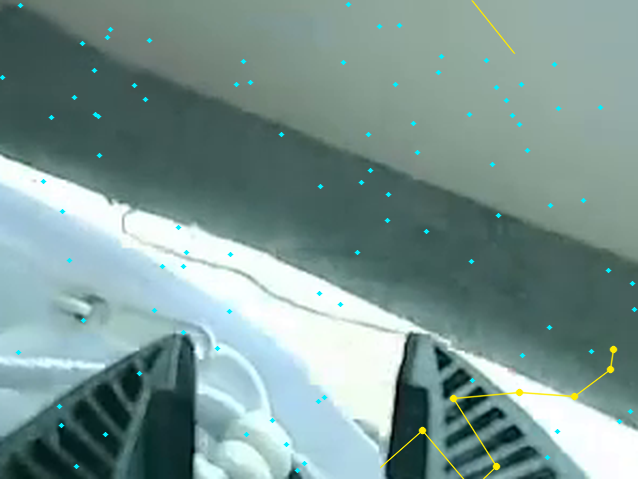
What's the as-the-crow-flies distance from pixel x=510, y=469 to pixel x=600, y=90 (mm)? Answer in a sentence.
My estimate is 394 millimeters.

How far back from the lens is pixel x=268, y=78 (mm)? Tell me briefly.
596 millimeters or so.

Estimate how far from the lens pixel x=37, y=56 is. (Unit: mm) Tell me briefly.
673 millimeters from the camera.

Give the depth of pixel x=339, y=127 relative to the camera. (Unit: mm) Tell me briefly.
Approximately 577 millimeters.

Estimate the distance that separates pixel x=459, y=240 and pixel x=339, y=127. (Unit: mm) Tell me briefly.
Somewhere around 117 millimeters.

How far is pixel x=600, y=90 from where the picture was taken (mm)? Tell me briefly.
Close to 467 millimeters.

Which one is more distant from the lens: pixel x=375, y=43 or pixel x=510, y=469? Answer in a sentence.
The farther one is pixel x=375, y=43.

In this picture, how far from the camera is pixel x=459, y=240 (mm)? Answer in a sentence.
It's about 504 millimeters away.

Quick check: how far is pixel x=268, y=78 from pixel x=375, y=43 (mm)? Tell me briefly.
Close to 89 millimeters.

